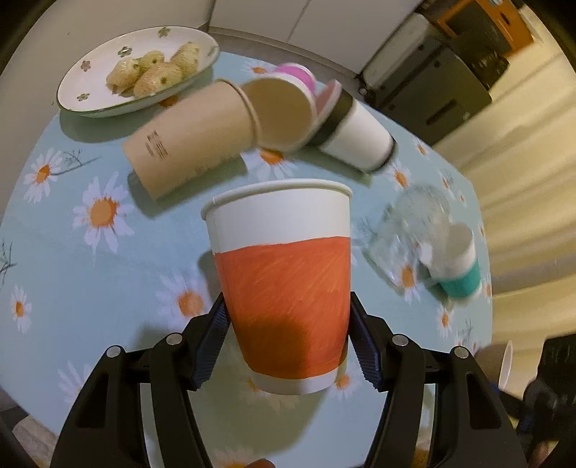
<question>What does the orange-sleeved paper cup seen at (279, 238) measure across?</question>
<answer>5.6cm</answer>
